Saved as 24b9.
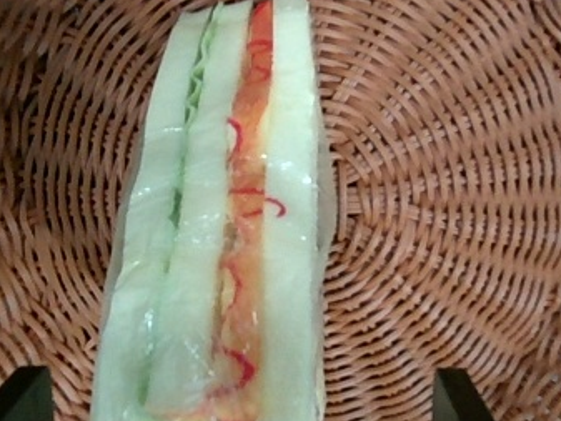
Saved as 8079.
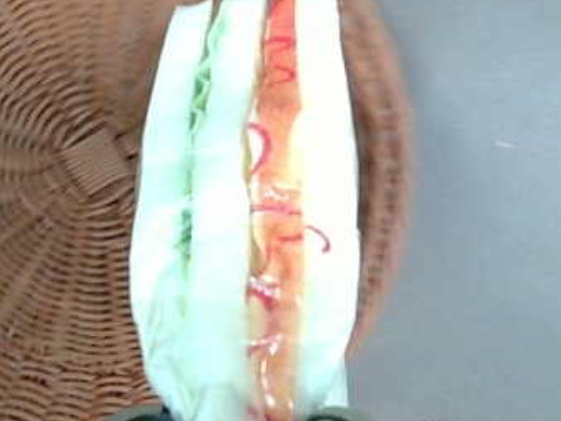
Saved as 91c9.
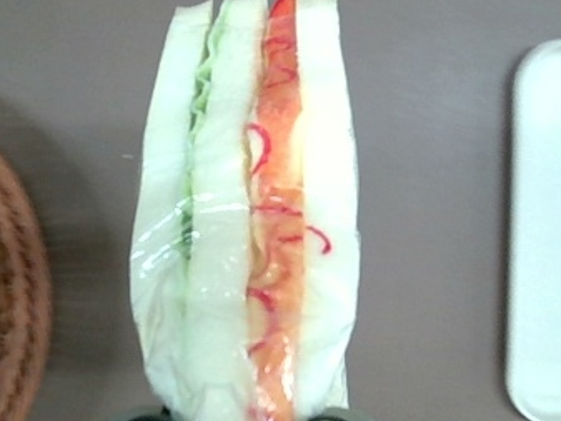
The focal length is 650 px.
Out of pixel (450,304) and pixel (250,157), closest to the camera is pixel (250,157).
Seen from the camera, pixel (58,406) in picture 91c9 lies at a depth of 44.9 centimeters.
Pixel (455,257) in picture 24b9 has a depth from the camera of 24.5 centimeters.
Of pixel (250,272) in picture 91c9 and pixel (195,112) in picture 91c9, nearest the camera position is pixel (250,272) in picture 91c9.
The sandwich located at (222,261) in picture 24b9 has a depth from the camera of 15.8 centimeters.
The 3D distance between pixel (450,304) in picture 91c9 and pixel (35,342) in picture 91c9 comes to 26.9 centimeters.
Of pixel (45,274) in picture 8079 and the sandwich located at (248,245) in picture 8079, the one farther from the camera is pixel (45,274) in picture 8079.
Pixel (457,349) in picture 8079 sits 34.4 centimeters from the camera.
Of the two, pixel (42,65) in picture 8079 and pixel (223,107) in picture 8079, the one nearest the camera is pixel (223,107) in picture 8079.
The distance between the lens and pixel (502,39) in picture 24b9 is 22.9 centimeters.
